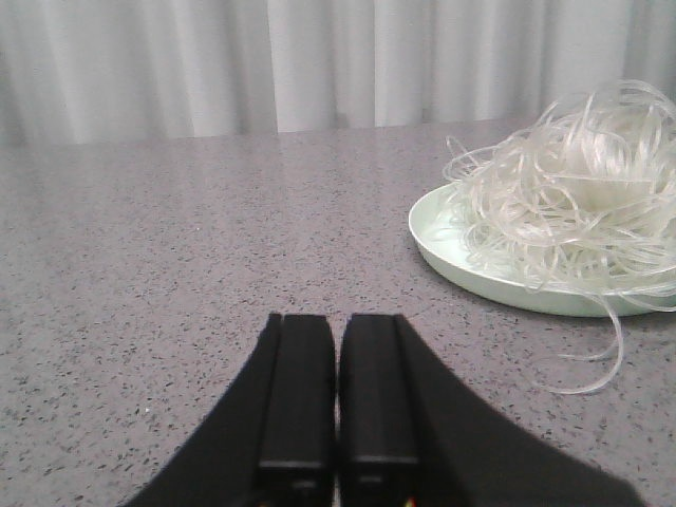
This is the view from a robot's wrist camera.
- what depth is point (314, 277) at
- Approximately 0.326 metres.
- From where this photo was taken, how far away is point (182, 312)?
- Approximately 0.299 metres.
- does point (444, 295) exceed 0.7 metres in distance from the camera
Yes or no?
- No.
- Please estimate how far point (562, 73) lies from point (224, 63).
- Approximately 0.445 metres.
